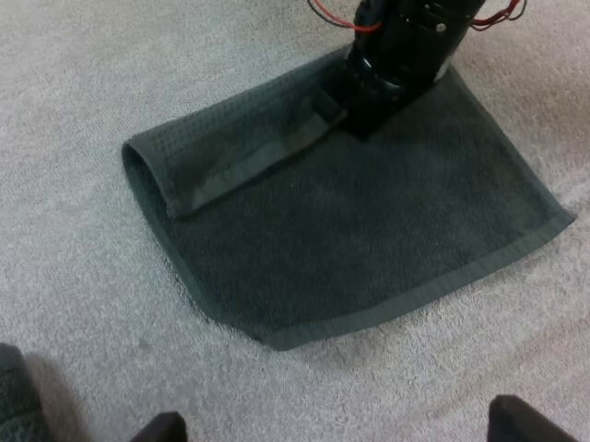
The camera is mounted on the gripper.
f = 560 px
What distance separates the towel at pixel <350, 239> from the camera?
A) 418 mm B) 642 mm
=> A)
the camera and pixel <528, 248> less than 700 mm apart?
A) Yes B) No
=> A)
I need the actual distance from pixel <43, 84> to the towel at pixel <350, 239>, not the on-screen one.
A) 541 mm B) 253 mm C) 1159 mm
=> B)
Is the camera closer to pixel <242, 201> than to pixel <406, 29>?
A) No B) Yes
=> A)
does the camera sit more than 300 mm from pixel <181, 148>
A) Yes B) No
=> A)
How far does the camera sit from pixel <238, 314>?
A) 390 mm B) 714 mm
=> A)
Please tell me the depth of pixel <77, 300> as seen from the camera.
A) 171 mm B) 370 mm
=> B)
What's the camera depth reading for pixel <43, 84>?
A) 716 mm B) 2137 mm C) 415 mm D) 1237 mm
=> C)
